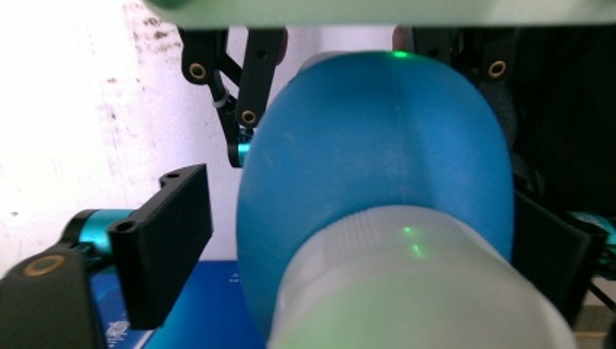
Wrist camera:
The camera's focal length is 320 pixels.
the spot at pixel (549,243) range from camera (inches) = 3
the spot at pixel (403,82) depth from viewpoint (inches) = 3
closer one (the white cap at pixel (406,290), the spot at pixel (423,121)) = white cap at pixel (406,290)
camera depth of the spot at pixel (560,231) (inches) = 3
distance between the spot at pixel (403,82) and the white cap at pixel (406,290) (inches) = 2
